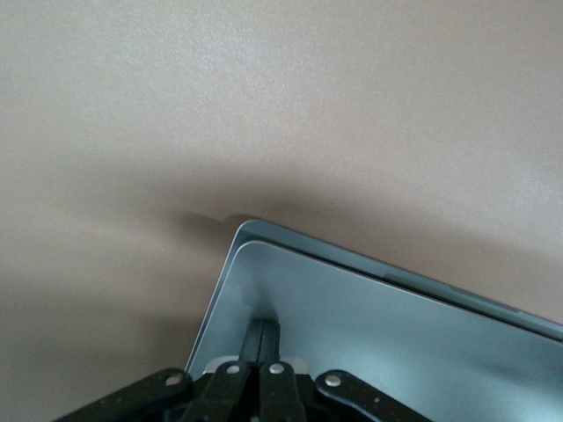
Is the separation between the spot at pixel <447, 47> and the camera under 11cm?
No
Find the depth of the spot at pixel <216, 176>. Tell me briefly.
That's 17.0cm.
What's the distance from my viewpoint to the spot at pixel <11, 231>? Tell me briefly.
Its depth is about 16.3cm.
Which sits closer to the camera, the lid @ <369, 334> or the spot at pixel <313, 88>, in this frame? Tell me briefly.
The spot at pixel <313, 88> sits closer.
